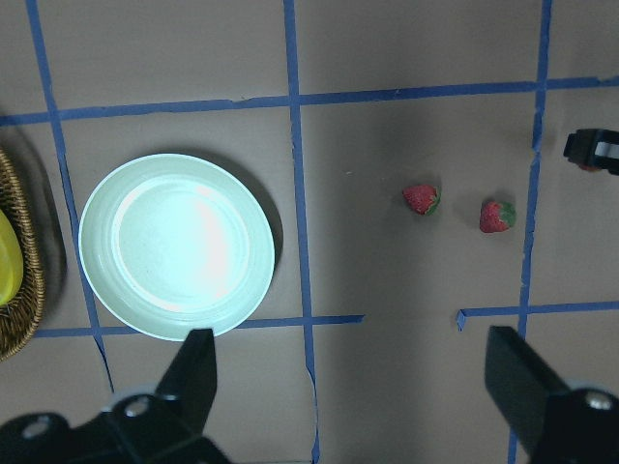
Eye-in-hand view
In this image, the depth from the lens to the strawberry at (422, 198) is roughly 0.437m.
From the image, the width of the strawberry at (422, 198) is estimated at 0.032m.
